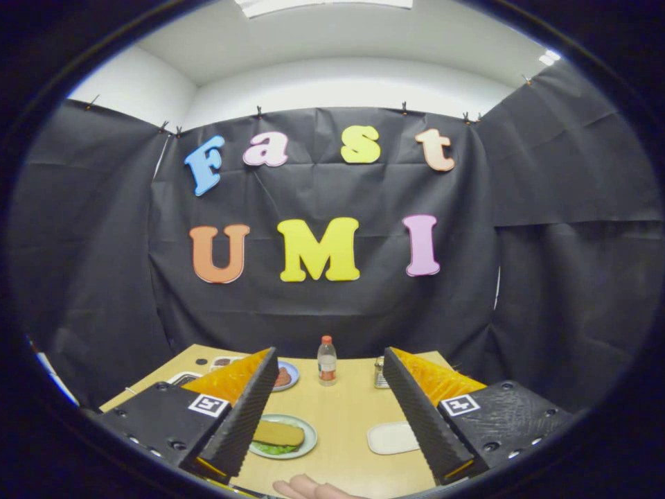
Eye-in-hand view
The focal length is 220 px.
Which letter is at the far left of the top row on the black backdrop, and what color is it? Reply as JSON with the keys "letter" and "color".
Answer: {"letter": "F", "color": "blue"}
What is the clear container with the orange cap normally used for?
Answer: It is normally used for holding a drink.
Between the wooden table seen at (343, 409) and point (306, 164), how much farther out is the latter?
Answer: 49.7 cm
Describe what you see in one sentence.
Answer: My gripper's two black and orange fingers reach over a wooden table with plates of food and other items, in front of black cloth decorated with large colorful letters.
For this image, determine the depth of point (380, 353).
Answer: 96.2 cm
